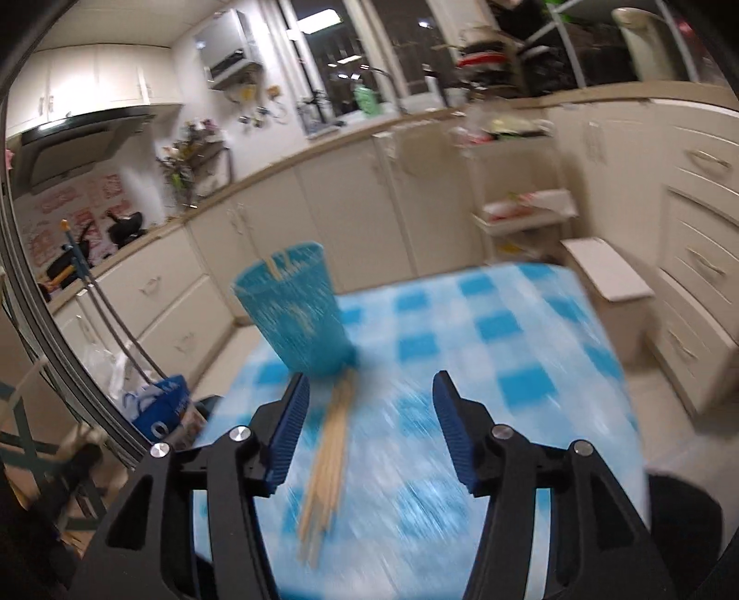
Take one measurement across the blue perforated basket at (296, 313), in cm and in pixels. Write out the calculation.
Real size: about 10.8 cm
Edge pixels: (257, 327), (336, 303)
Apparent size = sqrt((336 - 257)^2 + (327 - 303)^2) = 83 px
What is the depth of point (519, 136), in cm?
72.2
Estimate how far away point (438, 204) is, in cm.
110.7
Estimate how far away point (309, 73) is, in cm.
133.8
